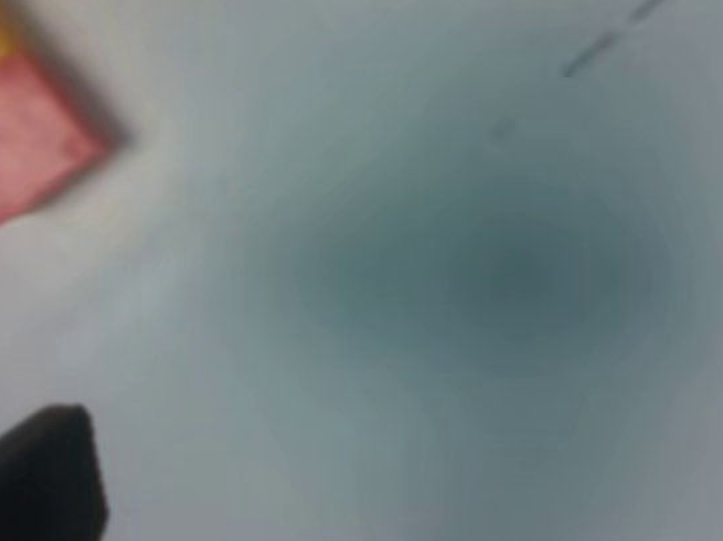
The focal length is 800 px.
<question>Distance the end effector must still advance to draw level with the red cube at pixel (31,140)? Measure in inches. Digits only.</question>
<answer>5.8</answer>
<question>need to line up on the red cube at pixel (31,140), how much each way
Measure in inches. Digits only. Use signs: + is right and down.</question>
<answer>[-4.7, -0.1]</answer>
